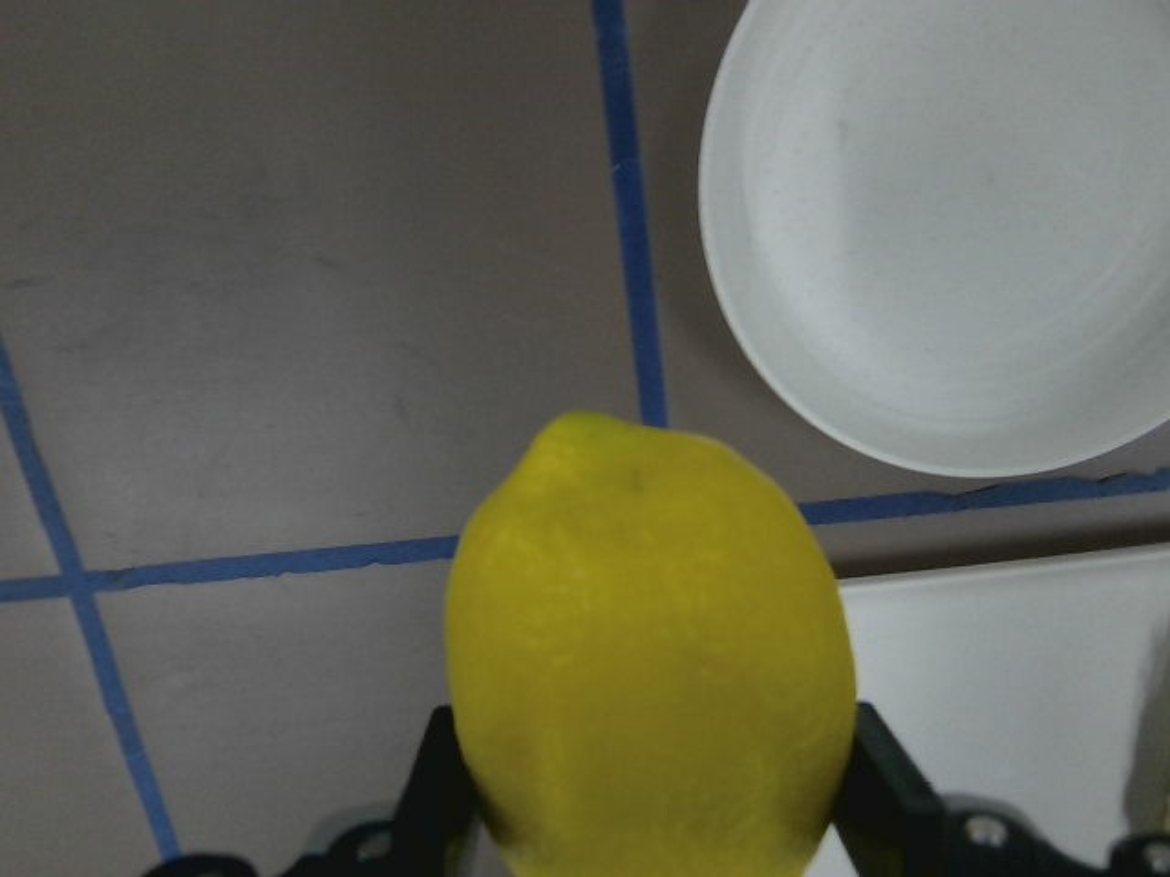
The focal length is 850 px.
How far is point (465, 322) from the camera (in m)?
0.305
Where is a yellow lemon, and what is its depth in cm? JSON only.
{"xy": [651, 658], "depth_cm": 12.0}
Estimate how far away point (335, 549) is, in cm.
33.5
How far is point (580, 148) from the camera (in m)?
0.285
